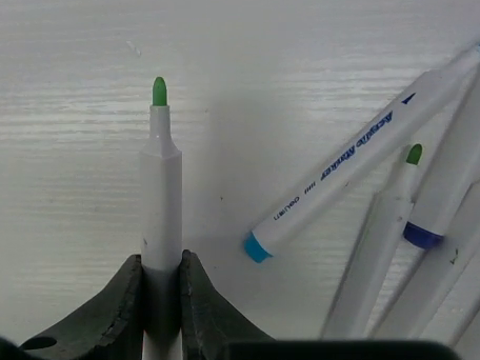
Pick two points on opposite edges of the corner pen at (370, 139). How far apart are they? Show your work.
Actual span ≈ 1.4 cm
Endpoints: (361, 130), (386, 157)
Span in the image = √((386 - 361)² + (157 - 130)²) = 37 px
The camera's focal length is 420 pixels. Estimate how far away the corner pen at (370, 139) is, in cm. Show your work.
Distance from the camera = focal length × actual span / span in the image = 420 × 1.4 / 37 = 15.9 cm
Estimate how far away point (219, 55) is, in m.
0.158
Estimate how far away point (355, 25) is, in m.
0.148
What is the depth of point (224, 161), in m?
0.165
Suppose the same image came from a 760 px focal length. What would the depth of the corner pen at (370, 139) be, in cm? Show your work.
Distance from the camera = focal length × actual span / span in the image = 760 × 1.4 / 37 = 28.8 cm
